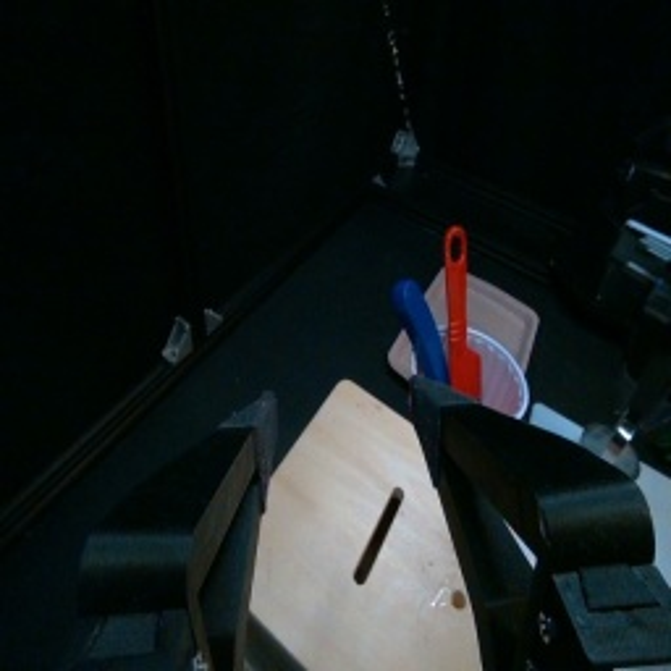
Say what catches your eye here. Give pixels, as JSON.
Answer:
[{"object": "red cup", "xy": [478, 355]}]

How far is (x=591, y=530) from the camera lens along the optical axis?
65mm

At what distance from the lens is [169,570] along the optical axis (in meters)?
0.064

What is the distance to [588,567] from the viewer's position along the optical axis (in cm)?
6.6

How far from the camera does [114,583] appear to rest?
0.211 ft
